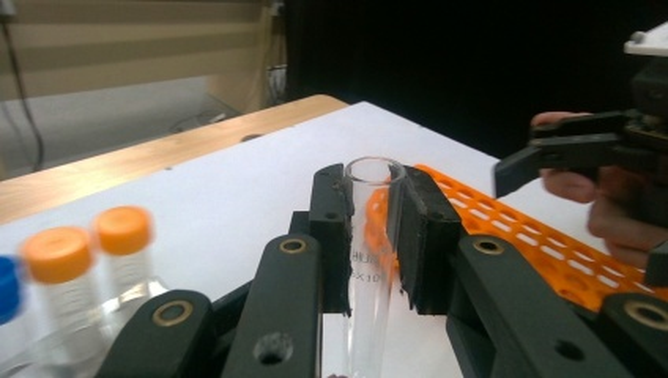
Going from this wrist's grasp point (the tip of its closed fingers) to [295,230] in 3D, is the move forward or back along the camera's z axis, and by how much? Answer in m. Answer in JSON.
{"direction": "back", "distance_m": 0.025}

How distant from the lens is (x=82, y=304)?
133mm

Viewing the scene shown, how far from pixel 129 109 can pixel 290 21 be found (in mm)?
1150

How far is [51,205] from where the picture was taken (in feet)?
1.121

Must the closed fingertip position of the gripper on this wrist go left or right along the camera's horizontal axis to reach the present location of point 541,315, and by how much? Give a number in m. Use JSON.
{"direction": "right", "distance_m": 0.024}

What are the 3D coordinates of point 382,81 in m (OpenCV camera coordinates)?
(0.191, -0.427, 1.351)

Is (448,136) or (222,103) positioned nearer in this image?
(448,136)

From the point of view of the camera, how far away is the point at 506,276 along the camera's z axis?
0.210ft

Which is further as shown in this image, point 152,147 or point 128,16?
point 128,16

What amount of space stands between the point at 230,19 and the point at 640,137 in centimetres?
176.0

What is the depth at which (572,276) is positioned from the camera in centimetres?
27.7

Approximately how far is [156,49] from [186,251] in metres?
1.484

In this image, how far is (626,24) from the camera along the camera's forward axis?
0.823 meters

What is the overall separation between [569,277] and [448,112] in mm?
1007

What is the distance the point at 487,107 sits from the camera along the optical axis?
110.3 cm

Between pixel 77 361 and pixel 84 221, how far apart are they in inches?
8.00

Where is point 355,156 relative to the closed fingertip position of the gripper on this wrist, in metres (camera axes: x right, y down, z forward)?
(0.020, -0.052, 0.363)

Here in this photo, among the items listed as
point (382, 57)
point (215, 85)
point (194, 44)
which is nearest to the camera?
point (382, 57)

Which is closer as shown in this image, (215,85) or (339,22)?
(339,22)

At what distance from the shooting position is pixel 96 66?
1.331 meters

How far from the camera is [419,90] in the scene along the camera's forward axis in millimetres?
1252

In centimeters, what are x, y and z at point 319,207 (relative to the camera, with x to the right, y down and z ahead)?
(-0.4, 0.5, 8.7)

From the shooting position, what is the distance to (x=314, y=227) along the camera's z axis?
82 millimetres

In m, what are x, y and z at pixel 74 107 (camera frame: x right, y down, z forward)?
(-1.410, -0.443, 1.845)

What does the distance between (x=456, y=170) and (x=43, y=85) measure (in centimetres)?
147.8

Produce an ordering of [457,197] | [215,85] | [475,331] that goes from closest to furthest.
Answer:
[475,331] → [457,197] → [215,85]

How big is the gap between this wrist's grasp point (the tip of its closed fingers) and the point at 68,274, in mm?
108
